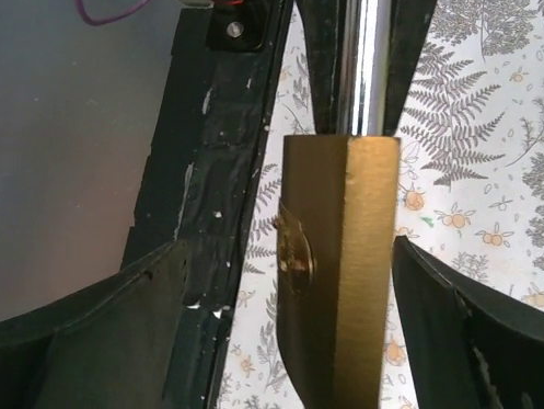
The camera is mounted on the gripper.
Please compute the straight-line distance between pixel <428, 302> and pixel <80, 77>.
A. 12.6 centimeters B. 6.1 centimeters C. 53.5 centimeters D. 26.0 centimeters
C. 53.5 centimeters
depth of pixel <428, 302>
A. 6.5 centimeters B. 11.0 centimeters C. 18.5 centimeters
B. 11.0 centimeters
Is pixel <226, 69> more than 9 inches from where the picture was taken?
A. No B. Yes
B. Yes
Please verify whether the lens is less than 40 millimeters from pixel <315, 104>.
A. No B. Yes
A. No
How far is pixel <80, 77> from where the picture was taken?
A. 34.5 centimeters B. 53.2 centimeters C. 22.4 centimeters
B. 53.2 centimeters
